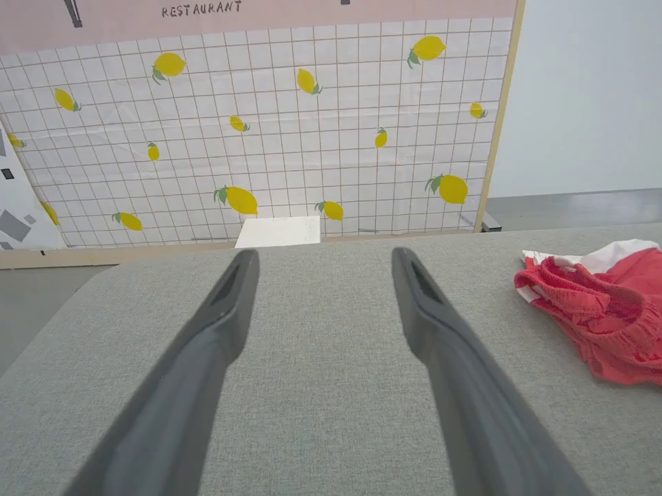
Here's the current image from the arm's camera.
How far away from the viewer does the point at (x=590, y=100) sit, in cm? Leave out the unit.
100.9
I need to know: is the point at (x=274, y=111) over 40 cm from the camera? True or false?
True.
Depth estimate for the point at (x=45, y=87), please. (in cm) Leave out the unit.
73.6
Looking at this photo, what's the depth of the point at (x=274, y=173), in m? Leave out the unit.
0.893
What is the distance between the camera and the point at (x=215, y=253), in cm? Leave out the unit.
46.4
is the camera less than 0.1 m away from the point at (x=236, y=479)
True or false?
False.
